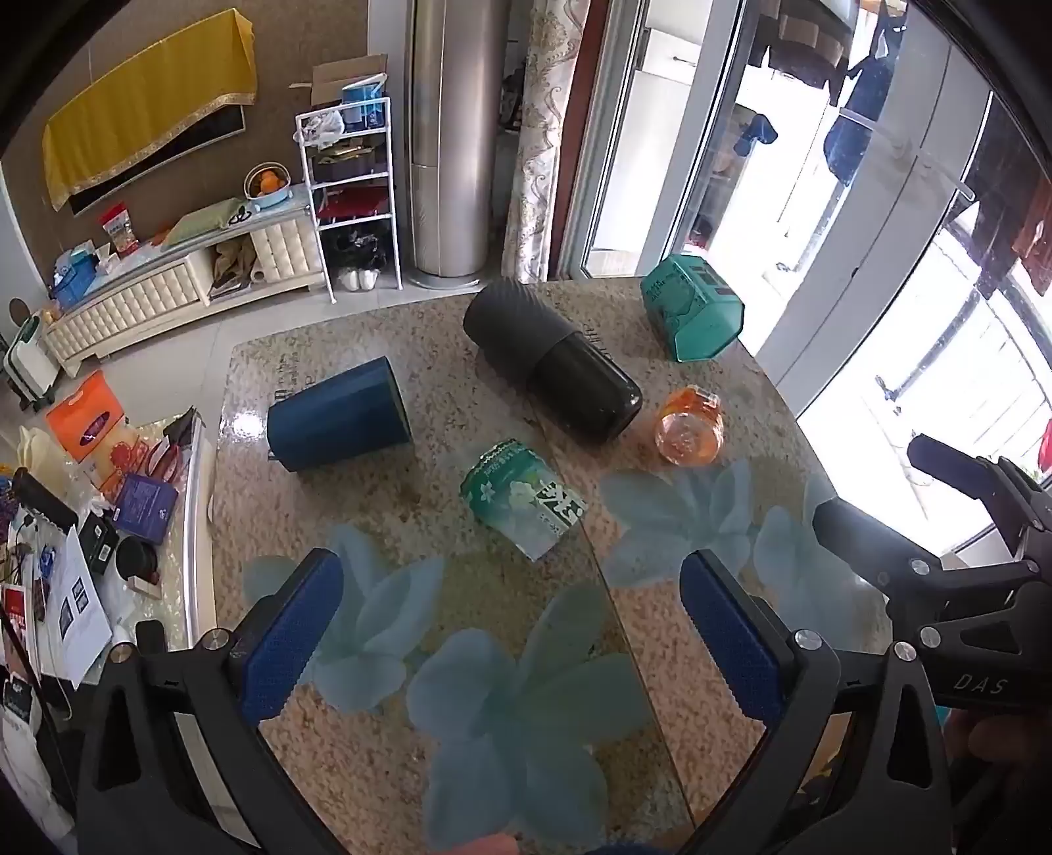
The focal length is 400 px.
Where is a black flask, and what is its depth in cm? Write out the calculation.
Location: (553, 362)
Edge pixels: (526, 389), (578, 330)
Apparent size = √((578 − 526)² + (389 − 330)²) = 79 px
Physical size ≈ 7.1 cm
Distance = focal length × physical size ÷ apparent size = 400 × 7.1 ÷ 79 = 35.9 cm
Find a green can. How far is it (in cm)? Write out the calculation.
Location: (523, 497)
Edge pixels: (479, 458), (559, 538)
Apparent size = √((559 − 479)² + (538 − 458)²) = 113 px
Physical size ≈ 7.9 cm
Distance = focal length × physical size ÷ apparent size = 400 × 7.9 ÷ 113 = 28.0 cm
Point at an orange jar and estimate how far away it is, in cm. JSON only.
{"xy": [688, 428], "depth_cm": 33.5}
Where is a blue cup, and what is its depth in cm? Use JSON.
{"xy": [339, 421], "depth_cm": 29.3}
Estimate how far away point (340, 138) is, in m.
1.011
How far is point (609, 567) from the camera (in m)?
0.313
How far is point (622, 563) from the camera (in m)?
0.316
